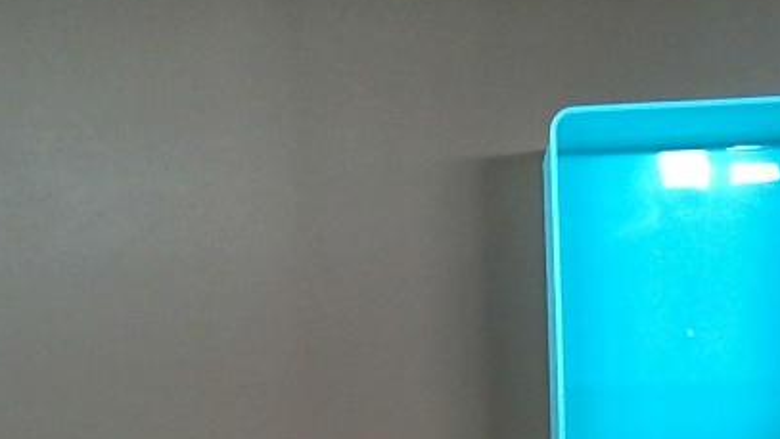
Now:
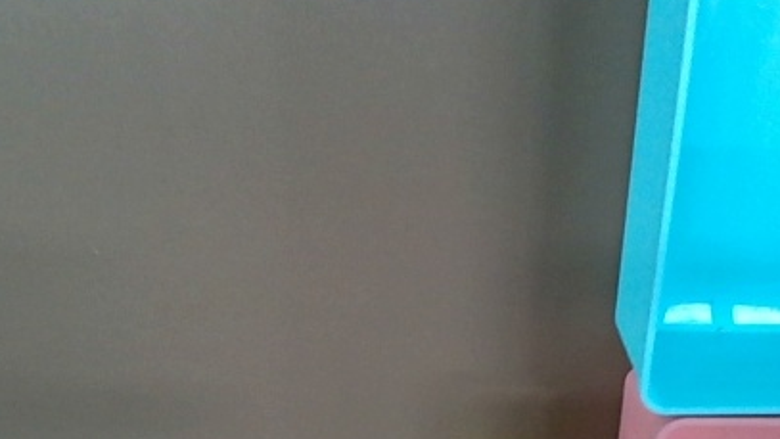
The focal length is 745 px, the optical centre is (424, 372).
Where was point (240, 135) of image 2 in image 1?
[266, 393]
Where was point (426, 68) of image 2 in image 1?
[396, 341]
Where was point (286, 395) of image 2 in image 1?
out of view
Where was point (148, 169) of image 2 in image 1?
[200, 420]
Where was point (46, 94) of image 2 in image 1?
[131, 373]
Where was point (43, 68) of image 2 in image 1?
[129, 356]
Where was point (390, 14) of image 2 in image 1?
[368, 308]
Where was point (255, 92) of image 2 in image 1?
[277, 364]
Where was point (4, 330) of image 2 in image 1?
out of view
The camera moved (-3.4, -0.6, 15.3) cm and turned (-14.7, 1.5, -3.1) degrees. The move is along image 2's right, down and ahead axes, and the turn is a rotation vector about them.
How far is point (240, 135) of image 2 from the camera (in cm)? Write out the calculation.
Same point in image 1: (266, 393)
Lens distortion: small
With the camera's turn undone = (266, 393) rotated by (14.7, -1.5, 3.1) degrees = (245, 189)
Parallax in y = 189 - 135 = 54 px
Pixels from centre = 189 - 372 = -183 px
Depth = (focal length * move down - pixels from centre * move ahead) / parallax = (745 * (-0.6) - (-183) * 15.3) / 54 = (-447 - (-2799.9)) / 54 = 2352.9 / 54 = 43.6 cm
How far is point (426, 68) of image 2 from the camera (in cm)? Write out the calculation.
Same point in image 1: (396, 341)
Lens distortion: small
With the camera's turn undone = (396, 341) rotated by (14.7, -1.5, 3.1) degrees = (382, 141)
Parallax in y = 141 - 68 = 73 px
Pixels from centre = 141 - 372 = -231 px
Depth = (focal length * move down - pixels from centre * move ahead) / parallax = (745 * (-0.6) - (-231) * 15.3) / 73 = (-447 - (-3534.3)) / 73 = 3087.3 / 73 = 42.3 cm
